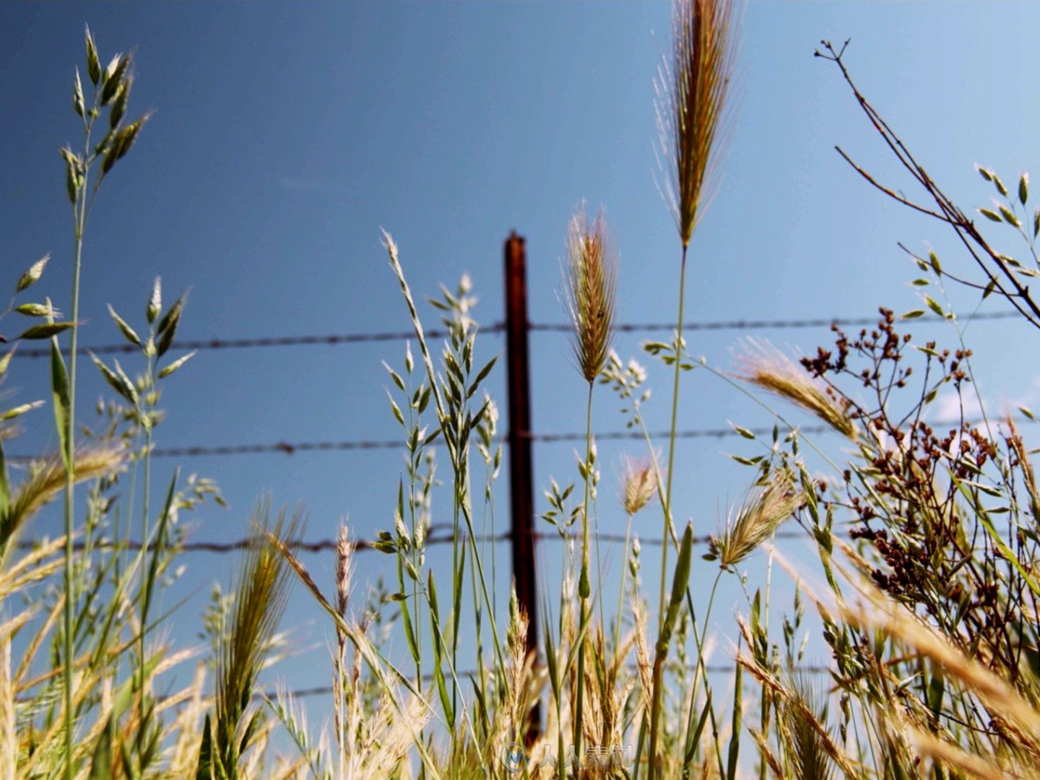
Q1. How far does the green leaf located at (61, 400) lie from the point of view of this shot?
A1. 57.3 cm.

